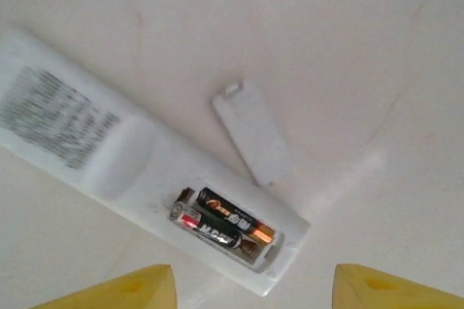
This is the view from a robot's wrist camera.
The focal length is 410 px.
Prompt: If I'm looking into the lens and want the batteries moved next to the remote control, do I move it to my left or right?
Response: Right

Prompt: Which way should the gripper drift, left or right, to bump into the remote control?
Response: Left

